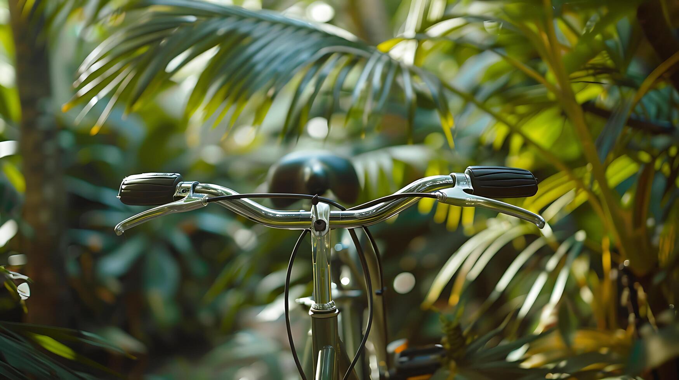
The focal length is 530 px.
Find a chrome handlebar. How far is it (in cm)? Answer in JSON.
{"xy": [339, 217], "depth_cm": 71.8}
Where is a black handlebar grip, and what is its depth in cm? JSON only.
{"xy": [502, 182], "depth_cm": 72.1}
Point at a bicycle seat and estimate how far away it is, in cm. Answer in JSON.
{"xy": [313, 176], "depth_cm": 94.1}
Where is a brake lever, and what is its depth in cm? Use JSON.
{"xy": [483, 201], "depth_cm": 68.1}
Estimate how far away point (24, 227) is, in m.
1.34
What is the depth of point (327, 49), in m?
1.15
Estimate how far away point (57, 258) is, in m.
1.37
